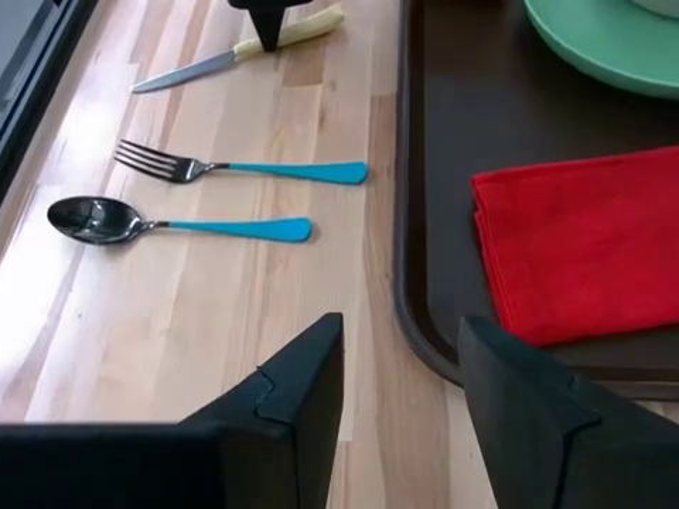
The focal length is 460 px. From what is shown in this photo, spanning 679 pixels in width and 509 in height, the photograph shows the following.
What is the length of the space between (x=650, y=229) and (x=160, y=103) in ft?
1.347

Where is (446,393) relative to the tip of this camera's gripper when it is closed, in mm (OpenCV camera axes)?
(46, 62, 156)

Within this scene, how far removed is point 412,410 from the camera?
26.3 centimetres

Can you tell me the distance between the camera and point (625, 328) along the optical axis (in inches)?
10.05

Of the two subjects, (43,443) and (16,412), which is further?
(16,412)

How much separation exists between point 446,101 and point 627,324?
215mm

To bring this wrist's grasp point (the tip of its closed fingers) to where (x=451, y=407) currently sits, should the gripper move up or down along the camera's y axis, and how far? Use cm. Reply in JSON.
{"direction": "down", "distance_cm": 6.8}

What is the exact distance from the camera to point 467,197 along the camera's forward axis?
0.321m

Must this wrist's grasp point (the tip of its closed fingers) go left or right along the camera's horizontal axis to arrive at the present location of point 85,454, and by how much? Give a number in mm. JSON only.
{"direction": "left", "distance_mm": 36}

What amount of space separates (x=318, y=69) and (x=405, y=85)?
9.1 centimetres

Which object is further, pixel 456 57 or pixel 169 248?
pixel 456 57

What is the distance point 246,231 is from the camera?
1.126ft

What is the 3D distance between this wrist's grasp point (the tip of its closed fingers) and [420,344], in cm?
16.3

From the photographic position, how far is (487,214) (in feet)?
0.969

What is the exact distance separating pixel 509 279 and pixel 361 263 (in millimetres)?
98

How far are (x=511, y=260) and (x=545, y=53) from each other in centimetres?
20.6

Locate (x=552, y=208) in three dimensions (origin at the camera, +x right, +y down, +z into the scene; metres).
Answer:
(0.140, -0.030, 0.293)

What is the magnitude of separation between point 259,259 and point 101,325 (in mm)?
120

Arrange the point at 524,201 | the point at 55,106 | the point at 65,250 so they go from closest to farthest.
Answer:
the point at 524,201 < the point at 65,250 < the point at 55,106

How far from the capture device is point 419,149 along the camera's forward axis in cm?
34.3

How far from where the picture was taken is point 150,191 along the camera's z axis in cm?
38.1

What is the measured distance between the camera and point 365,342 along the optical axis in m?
0.288

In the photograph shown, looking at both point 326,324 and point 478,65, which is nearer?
point 326,324

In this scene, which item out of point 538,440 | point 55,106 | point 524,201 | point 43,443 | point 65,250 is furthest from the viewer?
point 55,106

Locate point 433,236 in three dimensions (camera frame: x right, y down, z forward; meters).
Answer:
(0.065, -0.012, 0.312)

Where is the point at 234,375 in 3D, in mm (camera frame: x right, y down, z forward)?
(-66, 77, 295)

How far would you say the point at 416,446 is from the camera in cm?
25.4
